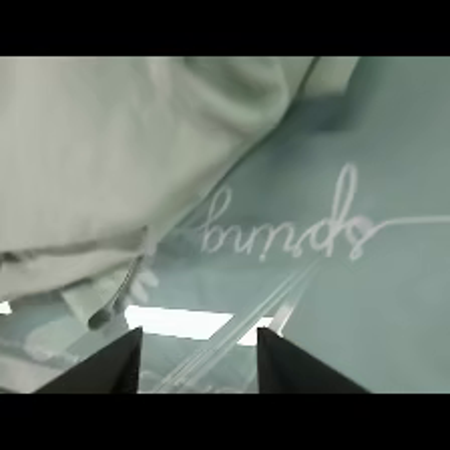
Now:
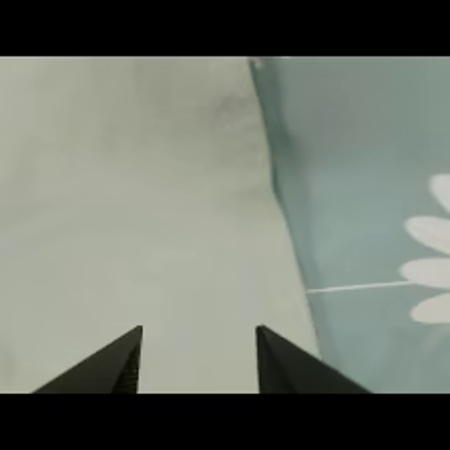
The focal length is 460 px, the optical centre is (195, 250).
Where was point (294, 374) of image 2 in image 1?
on the gripper
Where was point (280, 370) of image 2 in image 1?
on the gripper
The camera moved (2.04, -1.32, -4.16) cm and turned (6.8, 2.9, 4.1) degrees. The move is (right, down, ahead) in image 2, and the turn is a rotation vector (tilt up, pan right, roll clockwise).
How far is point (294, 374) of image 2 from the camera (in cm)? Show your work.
In image 1: it moves with the camera, so can't triangulate
Estimated depth ≈ 14.8 cm
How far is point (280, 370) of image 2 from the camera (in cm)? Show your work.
In image 1: it moves with the camera, so can't triangulate
Estimated depth ≈ 16.1 cm
